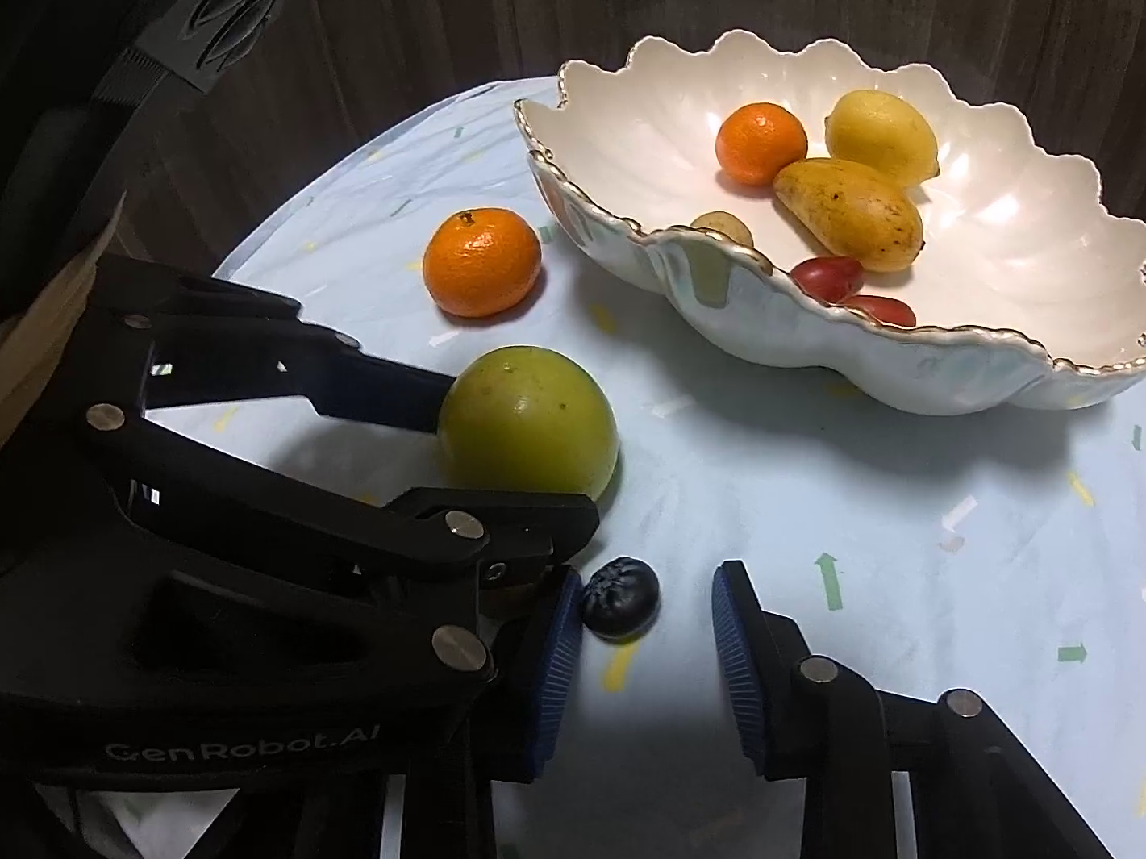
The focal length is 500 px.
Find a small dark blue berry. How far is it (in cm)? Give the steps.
Location: (623, 595)
Edge pixels: (613, 641), (627, 557)
Size in the image = sqrt((627 - 613)^2 + (641 - 557)^2) = 85 px
Actual size: about 2.1 cm
Depth = focal length * actual size / size in the image = 500 * 2.1 / 85 = 12.4 cm
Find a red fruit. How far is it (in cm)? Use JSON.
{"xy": [829, 278], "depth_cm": 16.1}
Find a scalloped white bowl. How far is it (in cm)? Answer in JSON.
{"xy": [1031, 297], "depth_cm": 17.3}
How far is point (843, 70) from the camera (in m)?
0.23
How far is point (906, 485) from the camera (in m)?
0.14
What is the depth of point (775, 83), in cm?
23.8
